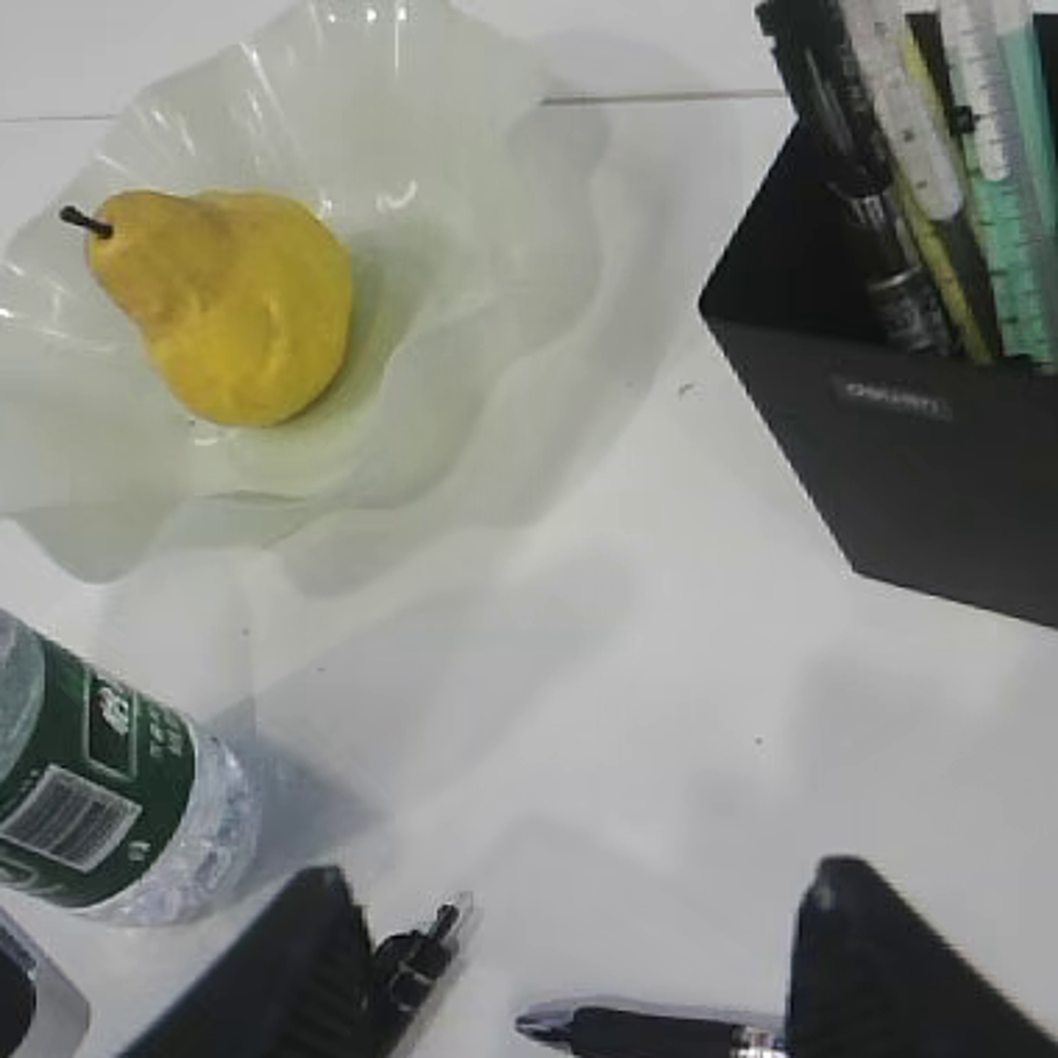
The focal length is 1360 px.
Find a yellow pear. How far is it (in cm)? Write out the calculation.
Pixel: (235, 290)
Edge pixels: (174, 195), (310, 399)
Apparent size = √((310 − 174)² + (399 − 195)²) = 245 px
Physical size ≈ 7.1 cm
Distance = focal length × physical size ÷ apparent size = 1360 × 7.1 ÷ 245 = 39.4 cm
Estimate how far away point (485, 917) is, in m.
0.336
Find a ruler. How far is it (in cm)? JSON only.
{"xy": [998, 132], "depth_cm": 25.2}
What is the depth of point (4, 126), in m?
0.668
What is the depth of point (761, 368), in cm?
25.6
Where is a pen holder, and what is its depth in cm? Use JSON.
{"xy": [1009, 488], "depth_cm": 24.9}
